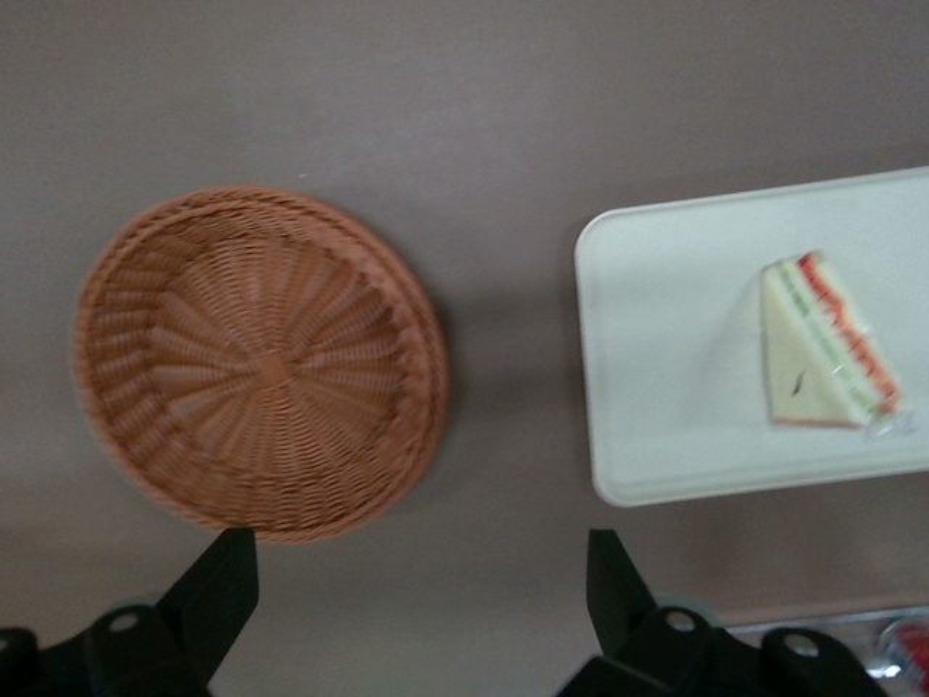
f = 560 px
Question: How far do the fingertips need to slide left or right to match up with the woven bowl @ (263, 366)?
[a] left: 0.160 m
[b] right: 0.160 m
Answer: a

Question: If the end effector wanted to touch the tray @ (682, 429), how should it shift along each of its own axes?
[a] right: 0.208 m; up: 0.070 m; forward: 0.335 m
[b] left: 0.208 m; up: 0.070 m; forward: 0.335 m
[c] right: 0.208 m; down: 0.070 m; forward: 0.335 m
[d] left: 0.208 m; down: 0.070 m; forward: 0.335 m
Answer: c

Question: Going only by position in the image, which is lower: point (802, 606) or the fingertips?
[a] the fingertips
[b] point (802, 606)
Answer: b

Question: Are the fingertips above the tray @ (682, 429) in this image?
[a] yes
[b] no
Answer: b

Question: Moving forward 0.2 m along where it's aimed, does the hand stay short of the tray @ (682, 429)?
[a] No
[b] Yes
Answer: b

